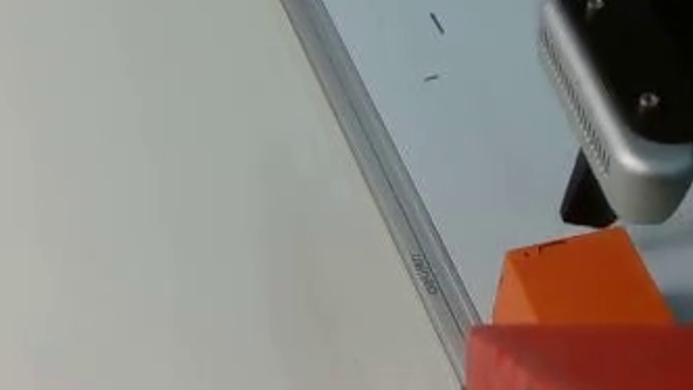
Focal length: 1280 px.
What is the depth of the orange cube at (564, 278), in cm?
47.7
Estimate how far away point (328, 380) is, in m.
0.52
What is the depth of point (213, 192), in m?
0.58
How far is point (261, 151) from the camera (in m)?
0.60
